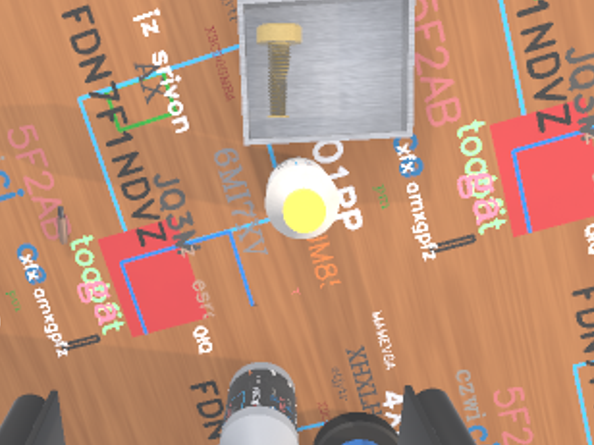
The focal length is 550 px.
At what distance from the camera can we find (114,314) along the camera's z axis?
528mm

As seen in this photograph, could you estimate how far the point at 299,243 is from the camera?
521mm

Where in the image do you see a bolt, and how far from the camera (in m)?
(278,62), 0.459 m

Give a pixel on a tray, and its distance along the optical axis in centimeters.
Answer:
(332, 66), 48.8 centimeters

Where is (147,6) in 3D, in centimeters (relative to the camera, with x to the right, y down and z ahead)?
(-13.2, -18.9, 47.5)

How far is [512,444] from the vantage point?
568 millimetres

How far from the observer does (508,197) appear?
520 mm

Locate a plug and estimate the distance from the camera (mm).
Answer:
(62, 226), 500 mm

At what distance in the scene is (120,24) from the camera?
476 millimetres

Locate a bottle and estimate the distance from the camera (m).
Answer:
(301, 199), 0.386 m

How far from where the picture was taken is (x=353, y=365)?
0.546 metres

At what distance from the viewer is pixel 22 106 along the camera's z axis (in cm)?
48.6

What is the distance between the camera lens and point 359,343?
542 mm
